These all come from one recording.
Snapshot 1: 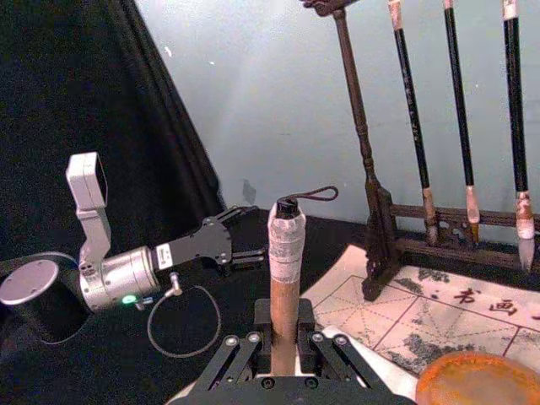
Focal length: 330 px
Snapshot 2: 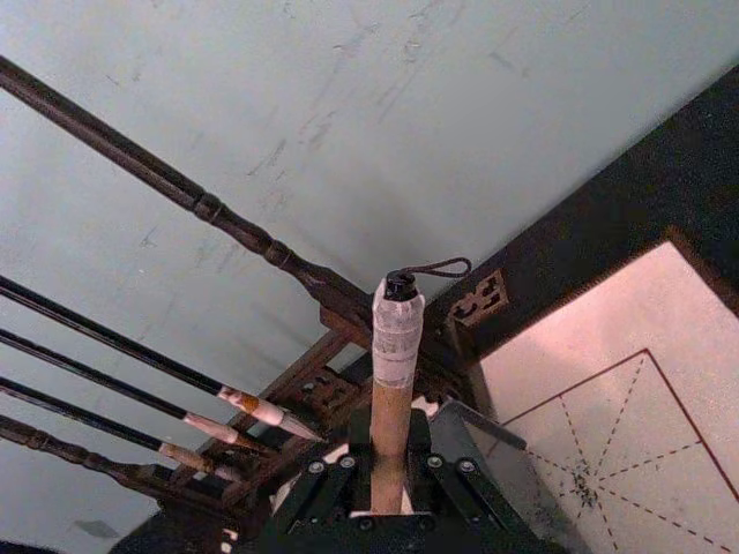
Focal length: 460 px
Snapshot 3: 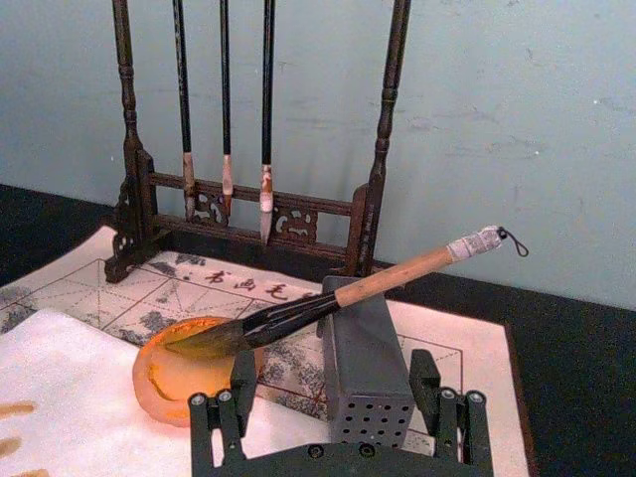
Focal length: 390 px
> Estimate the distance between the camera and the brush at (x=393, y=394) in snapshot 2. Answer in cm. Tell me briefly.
The brush at (x=393, y=394) in snapshot 2 sits 14.4cm from the camera.
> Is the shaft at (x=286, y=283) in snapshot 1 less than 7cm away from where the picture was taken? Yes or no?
no
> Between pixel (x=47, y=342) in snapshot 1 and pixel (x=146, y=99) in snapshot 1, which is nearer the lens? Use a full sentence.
Of pixel (x=146, y=99) in snapshot 1 and pixel (x=47, y=342) in snapshot 1, the camera is closer to pixel (x=47, y=342) in snapshot 1.
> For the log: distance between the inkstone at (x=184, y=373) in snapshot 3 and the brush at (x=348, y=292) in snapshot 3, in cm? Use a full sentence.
The estimated distance from the brush at (x=348, y=292) in snapshot 3 to the inkstone at (x=184, y=373) in snapshot 3 is 12.9cm.
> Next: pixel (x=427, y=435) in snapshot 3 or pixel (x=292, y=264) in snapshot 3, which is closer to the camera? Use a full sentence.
In the depth comparison of pixel (x=427, y=435) in snapshot 3 and pixel (x=292, y=264) in snapshot 3, the closer one is pixel (x=427, y=435) in snapshot 3.
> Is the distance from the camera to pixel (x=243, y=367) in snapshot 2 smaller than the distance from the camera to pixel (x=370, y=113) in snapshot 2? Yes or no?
no
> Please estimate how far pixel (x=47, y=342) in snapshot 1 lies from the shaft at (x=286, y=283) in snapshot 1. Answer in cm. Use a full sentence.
The direct distance between pixel (x=47, y=342) in snapshot 1 and the shaft at (x=286, y=283) in snapshot 1 works out to 37.1cm.
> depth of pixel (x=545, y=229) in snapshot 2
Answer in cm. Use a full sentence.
The z-distance from the camera to pixel (x=545, y=229) in snapshot 2 is 33.4cm.
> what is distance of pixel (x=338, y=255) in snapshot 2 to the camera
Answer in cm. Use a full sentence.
Along the camera's viewing axis, pixel (x=338, y=255) in snapshot 2 is 37.9cm out.
